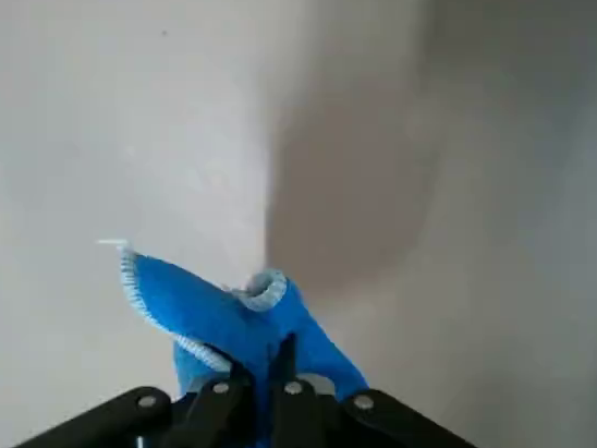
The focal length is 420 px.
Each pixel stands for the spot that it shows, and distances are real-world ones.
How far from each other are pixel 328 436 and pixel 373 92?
195mm

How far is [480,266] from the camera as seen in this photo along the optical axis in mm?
274

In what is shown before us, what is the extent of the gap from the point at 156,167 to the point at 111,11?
91 mm

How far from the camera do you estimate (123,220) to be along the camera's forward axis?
0.281 m

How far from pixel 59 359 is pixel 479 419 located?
32.8 cm

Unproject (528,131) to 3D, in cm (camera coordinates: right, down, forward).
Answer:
(13.2, -5.3, 24.1)

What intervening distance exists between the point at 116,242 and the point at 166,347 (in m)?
0.089

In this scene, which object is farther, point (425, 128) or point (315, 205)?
point (315, 205)

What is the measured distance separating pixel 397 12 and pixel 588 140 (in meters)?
0.131

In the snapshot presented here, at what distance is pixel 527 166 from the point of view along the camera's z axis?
249mm

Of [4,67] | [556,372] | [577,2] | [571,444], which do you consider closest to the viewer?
[577,2]

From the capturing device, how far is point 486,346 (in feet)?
0.972

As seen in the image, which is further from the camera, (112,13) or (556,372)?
(556,372)

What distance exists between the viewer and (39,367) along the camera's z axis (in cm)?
33.5

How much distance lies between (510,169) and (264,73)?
15.5 cm

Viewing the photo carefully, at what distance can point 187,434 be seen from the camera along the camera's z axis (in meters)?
0.084

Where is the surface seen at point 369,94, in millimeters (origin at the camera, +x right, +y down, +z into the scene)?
(41, -74, 240)

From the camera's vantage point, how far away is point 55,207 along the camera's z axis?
0.281 meters

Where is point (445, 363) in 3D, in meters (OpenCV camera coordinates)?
(0.105, 0.100, 0.304)

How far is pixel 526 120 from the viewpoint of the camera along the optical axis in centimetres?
23.9

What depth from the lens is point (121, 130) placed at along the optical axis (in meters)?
0.258

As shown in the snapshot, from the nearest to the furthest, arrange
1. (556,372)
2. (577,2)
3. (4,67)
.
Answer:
(577,2), (4,67), (556,372)

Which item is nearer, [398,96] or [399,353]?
[398,96]
